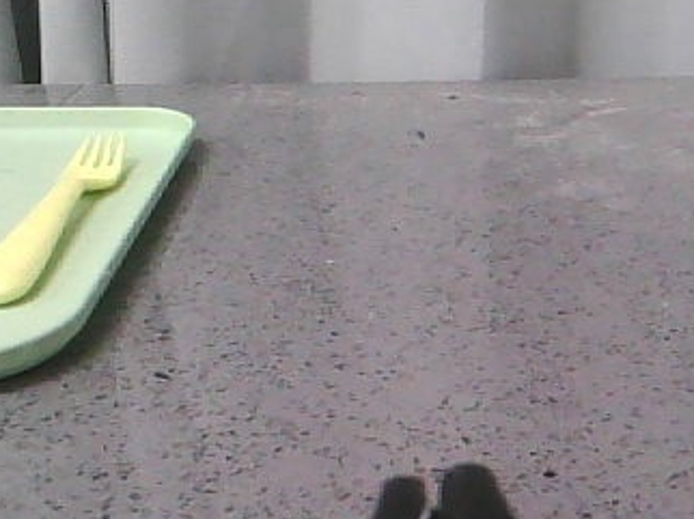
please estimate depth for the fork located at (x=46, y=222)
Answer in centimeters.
42.4 cm
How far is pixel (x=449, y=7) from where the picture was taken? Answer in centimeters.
65.4 cm
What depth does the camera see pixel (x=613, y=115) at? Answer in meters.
0.579 m
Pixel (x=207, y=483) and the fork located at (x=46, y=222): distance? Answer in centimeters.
18.0 cm
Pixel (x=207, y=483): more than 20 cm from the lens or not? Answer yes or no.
yes
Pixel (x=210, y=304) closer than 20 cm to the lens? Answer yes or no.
no
